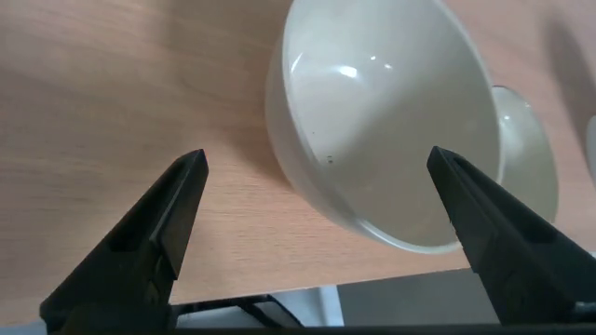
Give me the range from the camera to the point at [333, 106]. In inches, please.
7.6
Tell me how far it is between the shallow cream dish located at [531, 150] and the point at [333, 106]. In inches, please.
9.3
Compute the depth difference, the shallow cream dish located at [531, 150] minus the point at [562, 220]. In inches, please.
-2.2
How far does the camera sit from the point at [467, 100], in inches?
7.0
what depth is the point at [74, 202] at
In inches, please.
5.0
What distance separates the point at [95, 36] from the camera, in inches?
5.6
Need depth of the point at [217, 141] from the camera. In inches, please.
6.4
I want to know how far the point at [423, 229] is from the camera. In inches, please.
6.2
